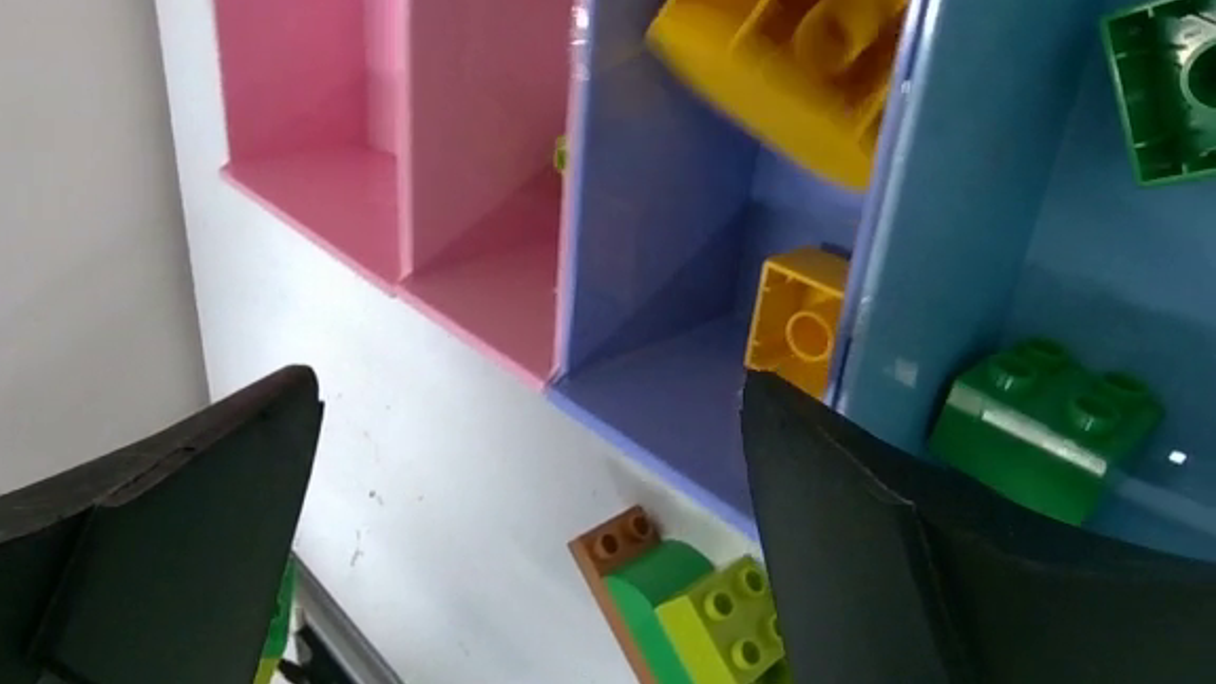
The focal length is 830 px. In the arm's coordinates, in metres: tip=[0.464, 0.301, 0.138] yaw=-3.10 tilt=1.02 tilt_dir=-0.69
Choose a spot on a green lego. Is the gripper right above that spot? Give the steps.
Green lego: at (1039, 425)
Where the gripper would land: (819, 297)
Offset right in the picture: about 0.056 m
Offset up in the picture: about -0.012 m
Picture right, in the arm's axes = (cos(yaw), sin(yaw)) = (cos(-3.10), sin(-3.10)) = (-0.999, -0.042)
Picture up, in the arm's axes = (-sin(yaw), cos(yaw)) = (0.042, -0.999)
Move = offset right * picture right + offset up * picture up = 0.056 * (-0.999, -0.042) + (-0.012) * (0.042, -0.999) = (-0.056, 0.010) m
Target = tip + move = (0.464, 0.301) + (-0.056, 0.010) = (0.408, 0.311) m
Distance to move = sqrt((-0.056)^2 + 0.010^2) = 0.057 m
Lined up (within 0.02 m)? 0.057 >= 0.02, so no
